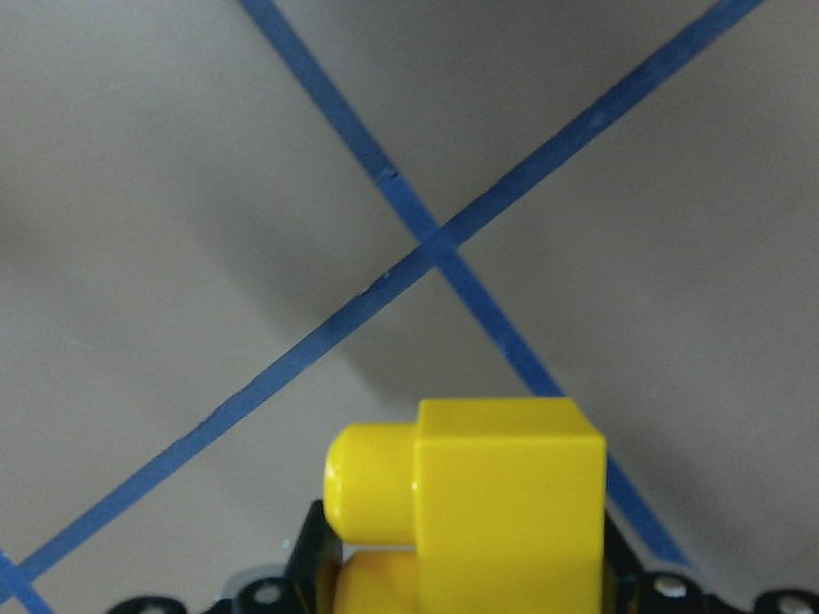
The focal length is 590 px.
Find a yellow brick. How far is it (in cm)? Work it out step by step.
Location: (493, 499)
Opposite edges: (324, 505), (604, 505)
Span in pixels = 604 - 324 = 280 px
True span ≈ 6.3 cm
Depth = focal length · true span / span in pixels = 590 · 6.3 / 280 = 13.3 cm
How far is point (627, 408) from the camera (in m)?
0.23
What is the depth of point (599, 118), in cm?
21.6
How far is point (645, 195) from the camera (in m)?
0.22
